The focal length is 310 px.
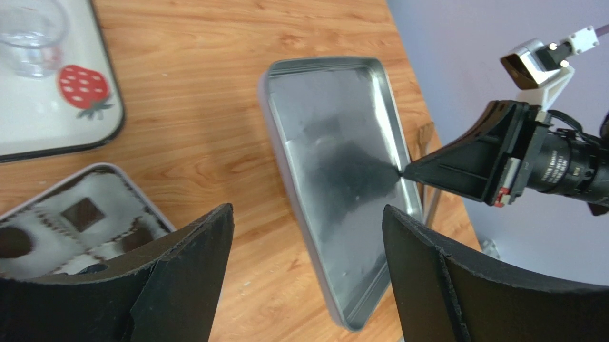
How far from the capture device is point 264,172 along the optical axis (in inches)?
17.65

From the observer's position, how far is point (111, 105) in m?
0.343

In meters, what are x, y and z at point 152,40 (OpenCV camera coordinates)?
(-0.202, -0.173, 0.396)

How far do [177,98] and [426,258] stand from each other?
0.388 meters

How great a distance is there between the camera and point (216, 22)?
0.460 meters

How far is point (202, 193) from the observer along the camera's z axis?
1.274ft

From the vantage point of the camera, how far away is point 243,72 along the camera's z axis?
0.468 m

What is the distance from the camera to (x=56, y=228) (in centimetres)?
27.3

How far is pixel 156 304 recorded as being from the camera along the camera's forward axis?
7.4 centimetres

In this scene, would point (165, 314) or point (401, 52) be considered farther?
point (401, 52)

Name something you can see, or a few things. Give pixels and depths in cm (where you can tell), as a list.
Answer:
- silver lid (336, 171): 25.7 cm
- small glass (28, 35)
- white strawberry-print tray (71, 93): 32.6 cm

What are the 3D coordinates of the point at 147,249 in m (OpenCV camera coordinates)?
(-0.047, 0.022, 0.090)

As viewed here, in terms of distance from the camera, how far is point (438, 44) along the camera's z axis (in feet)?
2.466

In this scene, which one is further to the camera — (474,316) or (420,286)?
(420,286)

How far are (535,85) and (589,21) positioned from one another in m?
0.435

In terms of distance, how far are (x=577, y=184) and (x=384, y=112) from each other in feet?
0.627

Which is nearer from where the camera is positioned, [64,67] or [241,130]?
[64,67]

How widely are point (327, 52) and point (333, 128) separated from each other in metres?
0.381
